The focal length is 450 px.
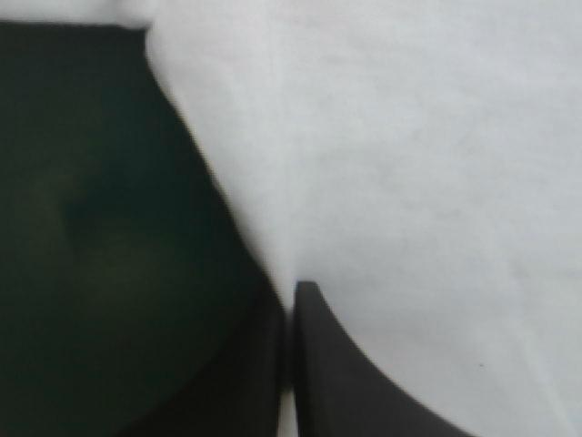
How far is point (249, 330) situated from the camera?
0.296ft

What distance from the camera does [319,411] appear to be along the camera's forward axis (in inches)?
2.52

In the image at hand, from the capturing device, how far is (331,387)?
7.1 centimetres

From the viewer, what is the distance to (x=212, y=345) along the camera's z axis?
123 millimetres

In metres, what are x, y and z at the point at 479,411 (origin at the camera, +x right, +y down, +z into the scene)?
(0.057, 0.064, 0.134)

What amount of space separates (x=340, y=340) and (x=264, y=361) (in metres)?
0.02

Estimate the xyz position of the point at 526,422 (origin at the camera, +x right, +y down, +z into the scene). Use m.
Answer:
(0.072, 0.068, 0.136)

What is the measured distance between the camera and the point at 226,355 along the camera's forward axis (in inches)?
3.20

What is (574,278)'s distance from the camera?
0.12 m

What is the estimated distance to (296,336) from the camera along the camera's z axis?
0.316 feet

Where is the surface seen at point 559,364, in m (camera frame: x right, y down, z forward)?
(0.078, 0.048, 0.130)

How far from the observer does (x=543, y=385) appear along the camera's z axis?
0.13m

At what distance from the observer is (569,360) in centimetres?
13.0
